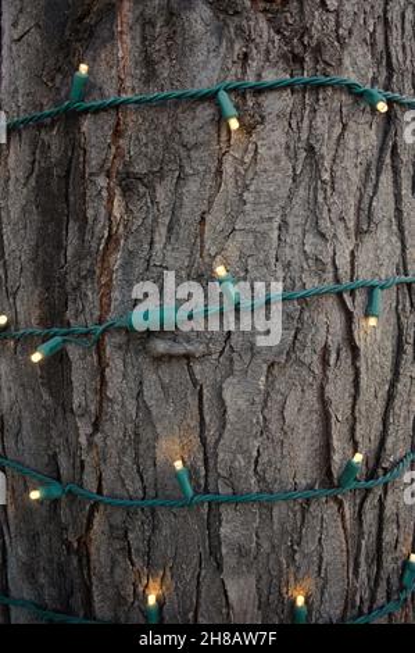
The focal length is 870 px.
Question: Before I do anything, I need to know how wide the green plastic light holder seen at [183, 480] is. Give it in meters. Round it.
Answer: 0.01 m

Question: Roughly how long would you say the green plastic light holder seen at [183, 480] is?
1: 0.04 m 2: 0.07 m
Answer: 1

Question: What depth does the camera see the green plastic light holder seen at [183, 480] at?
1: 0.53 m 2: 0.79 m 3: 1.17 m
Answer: 2

